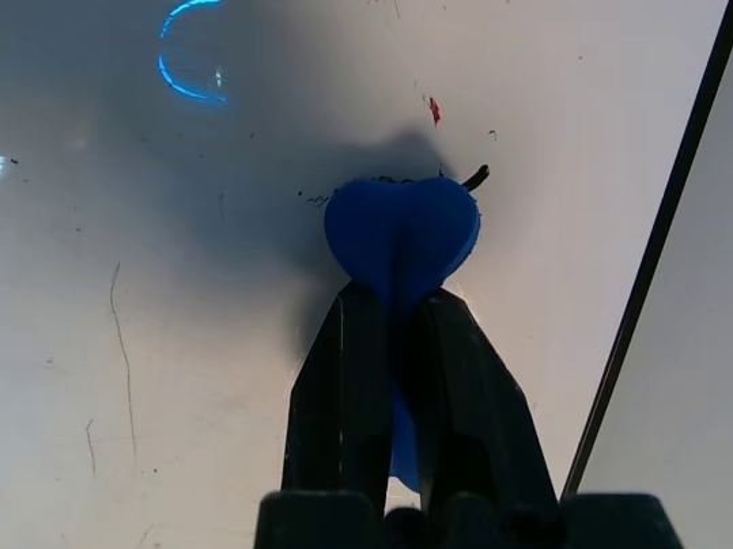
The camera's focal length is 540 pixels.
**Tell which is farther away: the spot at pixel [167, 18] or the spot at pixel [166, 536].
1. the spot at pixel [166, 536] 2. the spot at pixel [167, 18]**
1. the spot at pixel [166, 536]

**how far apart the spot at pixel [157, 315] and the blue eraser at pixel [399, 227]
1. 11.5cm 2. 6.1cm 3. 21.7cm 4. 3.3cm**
2. 6.1cm

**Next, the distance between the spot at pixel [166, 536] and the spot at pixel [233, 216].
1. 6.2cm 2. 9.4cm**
2. 9.4cm

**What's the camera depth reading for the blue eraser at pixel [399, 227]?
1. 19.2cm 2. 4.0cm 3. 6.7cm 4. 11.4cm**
4. 11.4cm

